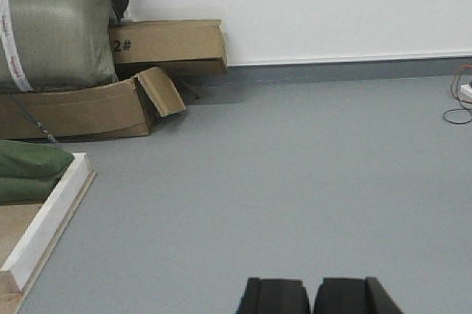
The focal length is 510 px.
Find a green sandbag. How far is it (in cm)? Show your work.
Pixel: (18, 170)
Edges: (26, 143), (26, 200)
Size in pixels = 200 − 143 = 57 px
True size ≈ 19.4 cm
Depth = focal length × true size / size in pixels = 510 × 19.4 / 57 = 173.6 cm
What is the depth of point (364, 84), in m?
2.712
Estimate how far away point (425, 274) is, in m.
1.456
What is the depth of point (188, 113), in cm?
244.9
